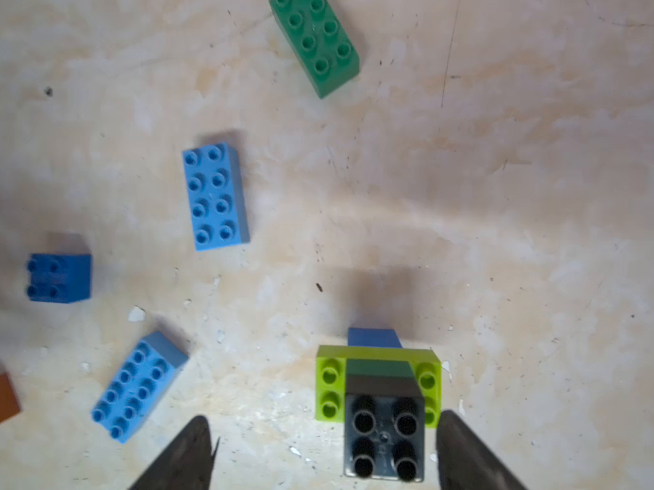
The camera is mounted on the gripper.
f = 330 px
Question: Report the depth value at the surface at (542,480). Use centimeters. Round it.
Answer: approximately 22 centimeters

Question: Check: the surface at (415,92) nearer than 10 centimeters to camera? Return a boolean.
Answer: false

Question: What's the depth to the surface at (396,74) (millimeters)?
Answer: approximately 222 millimeters

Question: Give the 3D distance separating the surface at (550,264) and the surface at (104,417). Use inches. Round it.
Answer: approximately 12 inches

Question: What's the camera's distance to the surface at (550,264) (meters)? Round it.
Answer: approximately 0.22 meters

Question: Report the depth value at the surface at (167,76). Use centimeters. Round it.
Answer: approximately 24 centimeters

